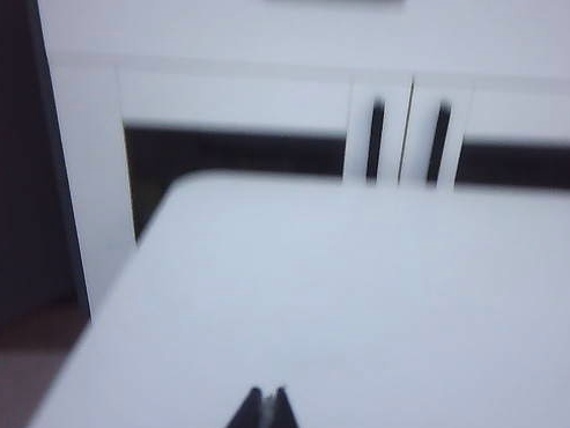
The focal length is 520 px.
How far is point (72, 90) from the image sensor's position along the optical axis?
604mm

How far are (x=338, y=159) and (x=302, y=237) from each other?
6.85 inches

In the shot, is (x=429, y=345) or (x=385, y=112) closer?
(x=429, y=345)

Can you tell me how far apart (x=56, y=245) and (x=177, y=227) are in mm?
1168

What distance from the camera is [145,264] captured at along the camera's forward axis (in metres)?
0.45

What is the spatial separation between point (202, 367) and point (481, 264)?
0.849 feet

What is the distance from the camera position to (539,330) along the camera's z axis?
0.38 metres

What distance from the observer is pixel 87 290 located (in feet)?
2.44

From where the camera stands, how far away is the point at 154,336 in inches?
14.71

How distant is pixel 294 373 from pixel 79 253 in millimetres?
467

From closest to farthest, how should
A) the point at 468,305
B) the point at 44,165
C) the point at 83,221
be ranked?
the point at 468,305, the point at 83,221, the point at 44,165

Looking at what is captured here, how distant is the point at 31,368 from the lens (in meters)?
1.41

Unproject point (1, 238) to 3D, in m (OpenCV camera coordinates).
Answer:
(-0.714, 0.062, 1.386)

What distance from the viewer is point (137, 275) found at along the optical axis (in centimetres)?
43.7

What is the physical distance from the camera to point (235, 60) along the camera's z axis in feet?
1.90

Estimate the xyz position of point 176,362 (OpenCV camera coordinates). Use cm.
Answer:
(-7.0, 9.6, 35.1)

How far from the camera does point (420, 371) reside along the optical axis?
1.127 ft

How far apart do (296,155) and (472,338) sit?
0.33m

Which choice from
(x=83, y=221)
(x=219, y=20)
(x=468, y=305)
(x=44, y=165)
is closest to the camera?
(x=468, y=305)

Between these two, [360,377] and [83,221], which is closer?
[360,377]

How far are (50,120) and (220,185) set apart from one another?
8.53 inches

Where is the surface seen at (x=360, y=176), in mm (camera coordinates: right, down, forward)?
(93, -47, 644)

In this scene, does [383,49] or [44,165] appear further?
[44,165]
